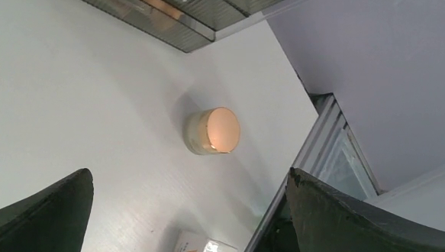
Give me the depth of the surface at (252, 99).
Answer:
The camera is 50.9cm from the surface at (252, 99).
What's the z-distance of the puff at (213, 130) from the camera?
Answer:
Around 38.5cm.
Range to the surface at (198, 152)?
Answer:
Depth: 41.0cm.
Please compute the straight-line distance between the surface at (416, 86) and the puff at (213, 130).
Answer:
About 39.9cm apart.
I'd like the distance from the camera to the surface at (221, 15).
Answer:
Roughly 34.6cm.
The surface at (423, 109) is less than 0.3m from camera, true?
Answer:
no
